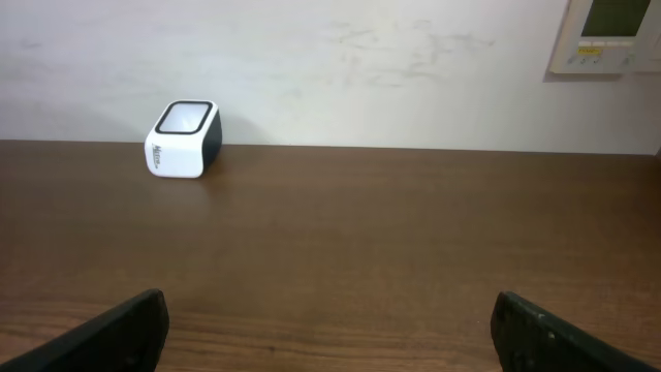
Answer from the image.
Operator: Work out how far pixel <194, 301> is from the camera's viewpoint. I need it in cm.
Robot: The camera is 31.1cm from pixel <194, 301>.
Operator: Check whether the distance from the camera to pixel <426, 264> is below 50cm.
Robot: Yes.
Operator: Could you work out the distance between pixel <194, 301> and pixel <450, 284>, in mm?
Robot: I get 246mm.
